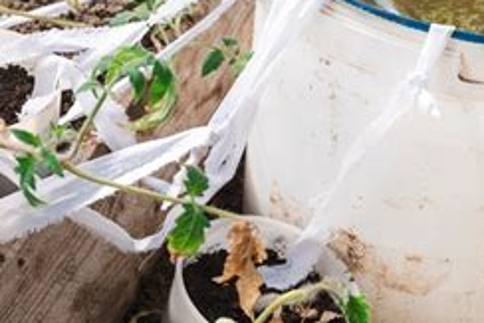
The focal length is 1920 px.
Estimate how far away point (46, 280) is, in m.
0.960
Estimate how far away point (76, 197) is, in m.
0.925
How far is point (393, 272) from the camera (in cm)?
99.0
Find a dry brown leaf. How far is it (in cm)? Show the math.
Location: (244, 264)
Edges: (242, 222), (248, 316)
Span in the image = √((248 − 242)² + (316 − 222)²) = 94 px
Actual span ≈ 4.4 cm
Distance = focal length × actual span / span in the image = 1920 × 4.4 / 94 = 89.9 cm
